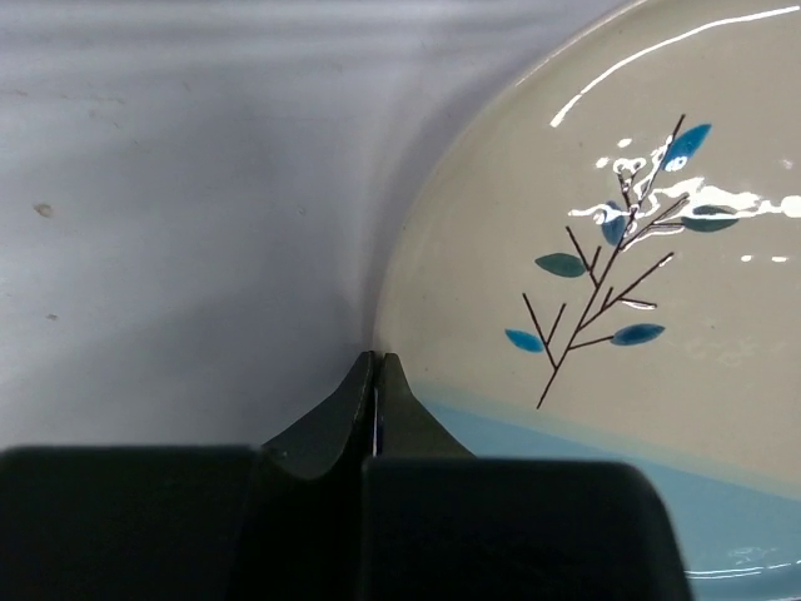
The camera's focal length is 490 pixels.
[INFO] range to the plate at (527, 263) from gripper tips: 5.7 cm
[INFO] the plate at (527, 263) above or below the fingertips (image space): above
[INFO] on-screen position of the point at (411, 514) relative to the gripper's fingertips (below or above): below
